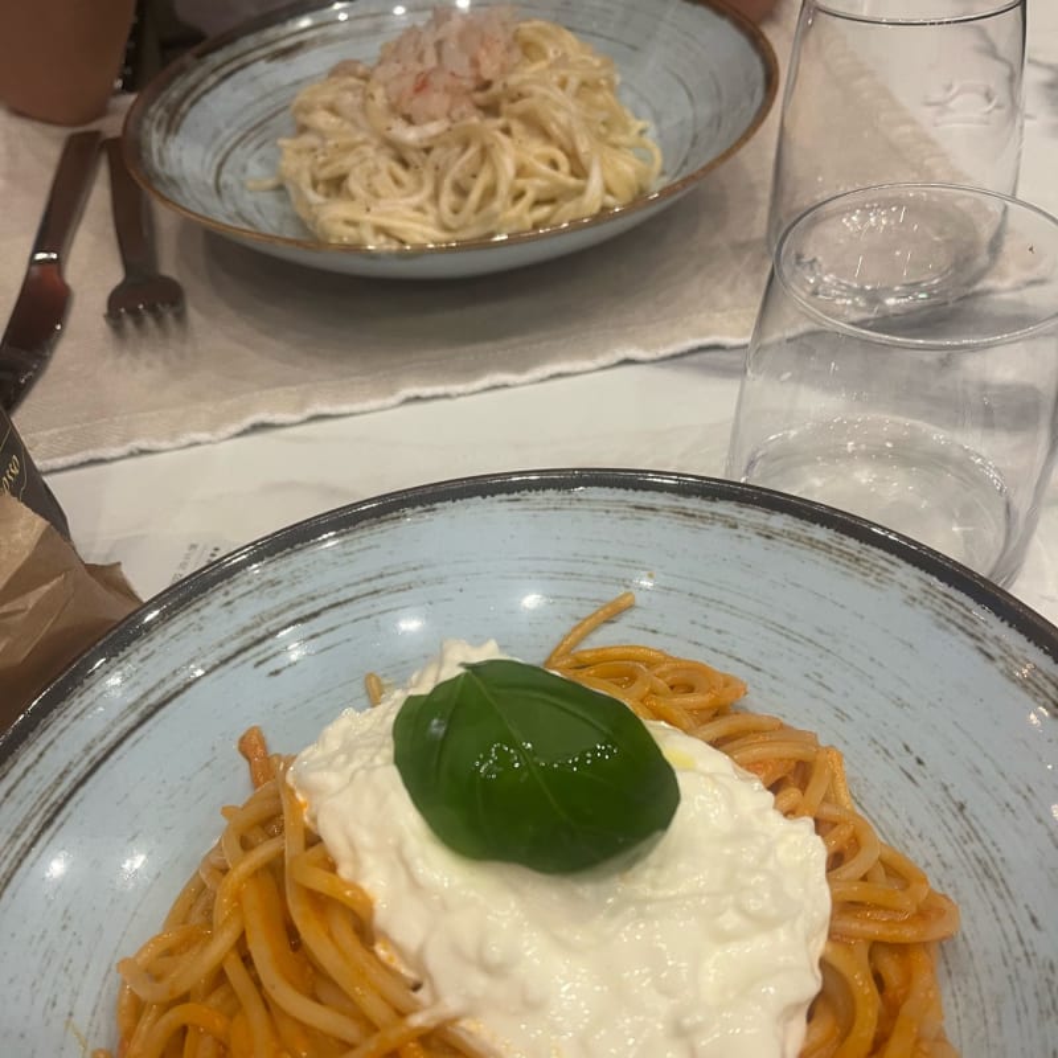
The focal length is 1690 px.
[request] From this vantage point, how far off is the metal fork at (136, 249)? In inches, please.
[reply] approximately 32.0 inches
